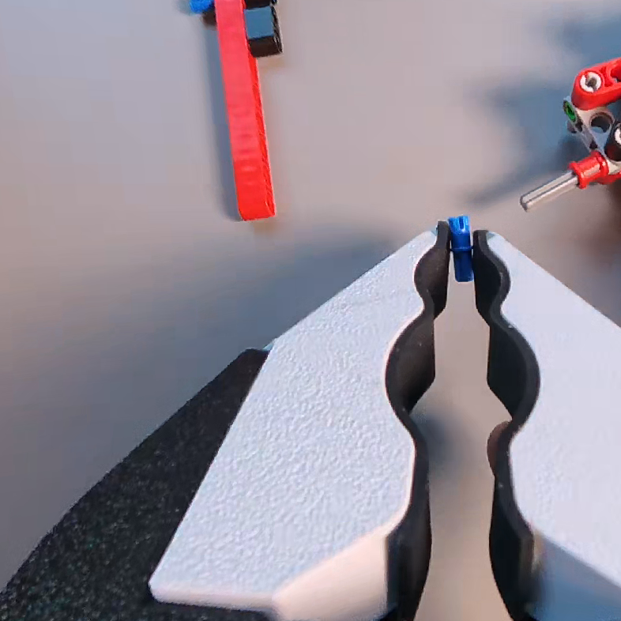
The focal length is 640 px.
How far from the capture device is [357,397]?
0.291 feet

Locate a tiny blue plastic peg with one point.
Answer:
[459, 243]

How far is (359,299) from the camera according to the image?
109 millimetres

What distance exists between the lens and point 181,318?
7.42 inches

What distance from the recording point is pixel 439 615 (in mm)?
159

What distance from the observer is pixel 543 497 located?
2.74 inches

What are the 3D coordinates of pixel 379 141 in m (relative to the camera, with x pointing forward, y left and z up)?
(0.183, -0.022, 0.049)

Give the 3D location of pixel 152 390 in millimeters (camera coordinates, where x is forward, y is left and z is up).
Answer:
(187, 38, -21)

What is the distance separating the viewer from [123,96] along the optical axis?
20.4 cm

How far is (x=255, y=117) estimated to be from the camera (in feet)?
0.61

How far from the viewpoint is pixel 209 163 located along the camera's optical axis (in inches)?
7.64
